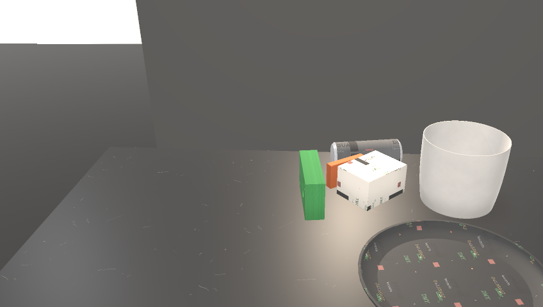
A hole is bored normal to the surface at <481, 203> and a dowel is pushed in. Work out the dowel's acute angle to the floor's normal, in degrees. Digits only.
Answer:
83
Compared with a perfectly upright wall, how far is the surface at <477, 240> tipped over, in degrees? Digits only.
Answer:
68
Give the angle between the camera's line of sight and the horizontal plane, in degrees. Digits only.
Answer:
27
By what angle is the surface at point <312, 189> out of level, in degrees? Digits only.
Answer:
90
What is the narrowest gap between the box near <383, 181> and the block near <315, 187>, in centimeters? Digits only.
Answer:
3.2
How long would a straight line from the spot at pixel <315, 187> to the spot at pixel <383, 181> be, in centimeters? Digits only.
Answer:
12.9
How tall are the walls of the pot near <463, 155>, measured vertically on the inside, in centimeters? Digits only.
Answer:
12.0
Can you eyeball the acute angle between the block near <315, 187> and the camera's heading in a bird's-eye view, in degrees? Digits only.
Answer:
1
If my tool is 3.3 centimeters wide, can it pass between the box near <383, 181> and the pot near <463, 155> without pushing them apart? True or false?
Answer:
False.
